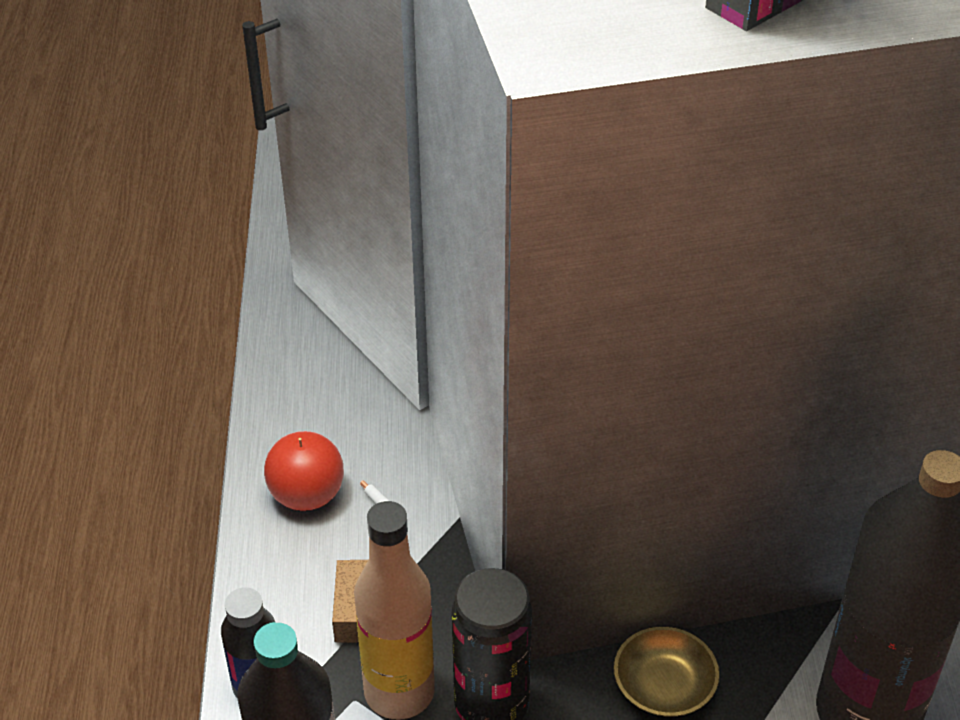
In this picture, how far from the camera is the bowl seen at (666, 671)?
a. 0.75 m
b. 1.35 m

b

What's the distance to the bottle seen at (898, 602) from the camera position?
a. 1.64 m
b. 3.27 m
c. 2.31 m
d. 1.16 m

d

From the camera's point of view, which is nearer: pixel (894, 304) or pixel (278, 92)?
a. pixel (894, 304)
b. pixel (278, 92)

a

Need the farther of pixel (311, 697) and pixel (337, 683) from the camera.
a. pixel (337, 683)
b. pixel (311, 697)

a

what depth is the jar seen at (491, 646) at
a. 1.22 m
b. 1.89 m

a

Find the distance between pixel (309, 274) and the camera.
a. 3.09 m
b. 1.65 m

b

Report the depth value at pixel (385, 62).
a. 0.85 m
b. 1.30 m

b

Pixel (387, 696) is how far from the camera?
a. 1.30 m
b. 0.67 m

a

